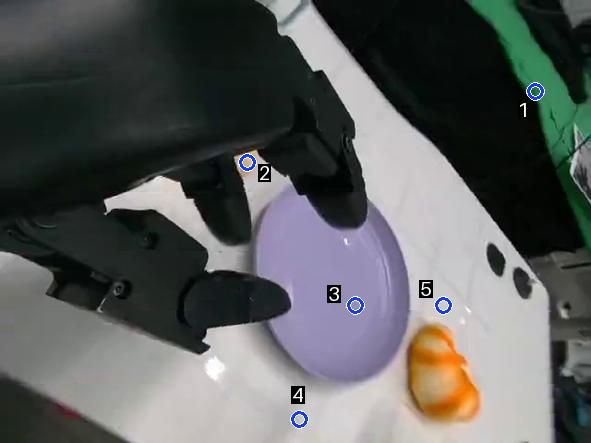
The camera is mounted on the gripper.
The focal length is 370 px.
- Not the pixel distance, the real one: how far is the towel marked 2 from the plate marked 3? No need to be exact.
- 179 mm
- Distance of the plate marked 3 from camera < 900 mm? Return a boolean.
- true
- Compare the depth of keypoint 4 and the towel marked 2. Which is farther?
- the towel marked 2
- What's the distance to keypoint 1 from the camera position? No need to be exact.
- 718 mm
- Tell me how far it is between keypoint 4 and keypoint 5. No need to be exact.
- 266 mm
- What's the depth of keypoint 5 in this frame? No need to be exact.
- 478 mm
